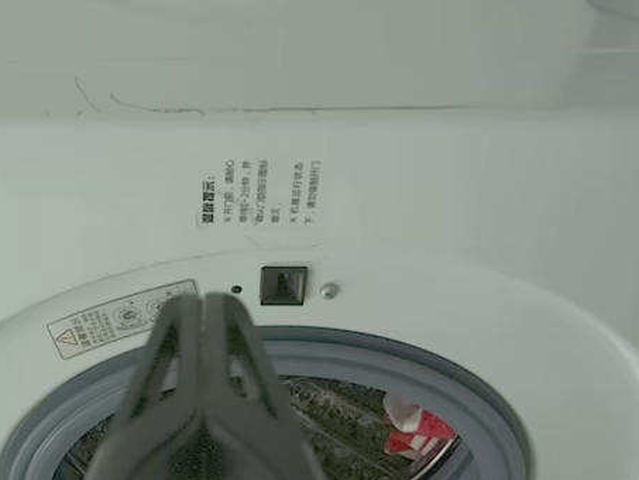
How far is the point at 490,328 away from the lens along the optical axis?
0.372m

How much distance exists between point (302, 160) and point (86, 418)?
202 mm

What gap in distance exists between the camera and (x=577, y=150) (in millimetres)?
291

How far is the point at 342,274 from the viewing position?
0.335 meters

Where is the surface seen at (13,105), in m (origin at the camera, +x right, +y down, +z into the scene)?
(-0.116, -0.052, 0.251)

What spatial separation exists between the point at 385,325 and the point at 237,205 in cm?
11.9

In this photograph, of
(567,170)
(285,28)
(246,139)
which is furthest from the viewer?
(285,28)

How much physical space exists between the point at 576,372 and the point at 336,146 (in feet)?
0.699

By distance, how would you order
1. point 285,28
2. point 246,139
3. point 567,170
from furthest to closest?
1. point 285,28
2. point 567,170
3. point 246,139

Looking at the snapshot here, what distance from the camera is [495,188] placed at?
29.6 centimetres

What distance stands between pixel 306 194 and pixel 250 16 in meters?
0.112

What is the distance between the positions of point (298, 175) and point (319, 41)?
76 millimetres

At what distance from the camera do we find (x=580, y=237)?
1.043ft

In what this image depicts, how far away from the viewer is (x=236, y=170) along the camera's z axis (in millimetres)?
272

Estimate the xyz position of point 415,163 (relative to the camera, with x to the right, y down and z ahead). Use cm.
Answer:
(3.6, -3.0, 28.3)

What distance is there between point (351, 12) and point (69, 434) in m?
0.272

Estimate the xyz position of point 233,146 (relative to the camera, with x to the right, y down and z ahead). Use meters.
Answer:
(-0.033, -0.036, 0.266)

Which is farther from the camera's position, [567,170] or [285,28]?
[285,28]

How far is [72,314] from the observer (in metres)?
0.327

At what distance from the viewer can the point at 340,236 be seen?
298 millimetres

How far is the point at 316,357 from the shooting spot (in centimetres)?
36.6

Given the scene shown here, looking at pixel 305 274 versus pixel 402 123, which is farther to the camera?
pixel 305 274
